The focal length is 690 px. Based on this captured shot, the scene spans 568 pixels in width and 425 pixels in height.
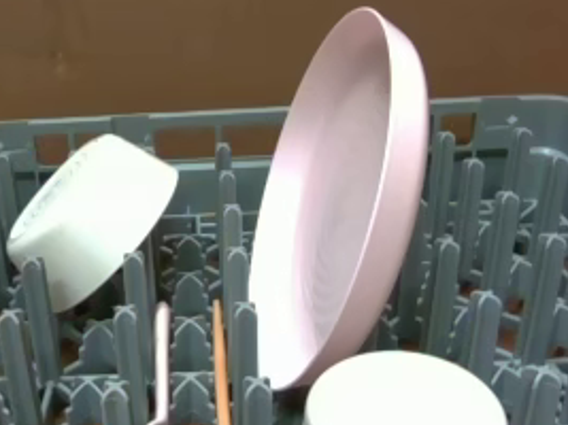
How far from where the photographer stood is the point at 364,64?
354mm

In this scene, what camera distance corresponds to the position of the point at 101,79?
57.5cm

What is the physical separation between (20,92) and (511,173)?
0.41m

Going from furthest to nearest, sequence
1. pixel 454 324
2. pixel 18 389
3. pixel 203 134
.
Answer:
pixel 203 134 > pixel 454 324 > pixel 18 389

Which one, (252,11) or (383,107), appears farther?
(252,11)

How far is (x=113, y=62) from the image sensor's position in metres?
0.57

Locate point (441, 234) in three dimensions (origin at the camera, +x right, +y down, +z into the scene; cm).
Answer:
(11.0, 1.6, 52.8)

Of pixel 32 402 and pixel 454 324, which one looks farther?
pixel 454 324

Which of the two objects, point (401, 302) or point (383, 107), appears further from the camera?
point (401, 302)

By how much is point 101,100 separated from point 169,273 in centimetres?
19.5

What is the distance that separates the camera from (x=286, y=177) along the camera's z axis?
0.42 meters

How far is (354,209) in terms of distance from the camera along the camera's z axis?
0.34 m

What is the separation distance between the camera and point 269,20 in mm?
567

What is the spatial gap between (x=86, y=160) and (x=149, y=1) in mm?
205

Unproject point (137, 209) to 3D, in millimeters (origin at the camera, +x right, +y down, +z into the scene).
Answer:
(-82, -2, 375)

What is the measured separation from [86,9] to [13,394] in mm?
354

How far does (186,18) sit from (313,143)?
21.9 cm

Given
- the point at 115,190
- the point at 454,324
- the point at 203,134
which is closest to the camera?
the point at 115,190

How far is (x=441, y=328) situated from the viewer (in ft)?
1.32

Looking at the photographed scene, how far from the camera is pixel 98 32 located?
55.8 centimetres

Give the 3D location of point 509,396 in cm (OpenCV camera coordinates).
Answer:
(11.1, 9.3, 37.3)

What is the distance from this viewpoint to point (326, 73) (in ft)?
1.26

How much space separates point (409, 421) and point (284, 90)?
42.1 centimetres
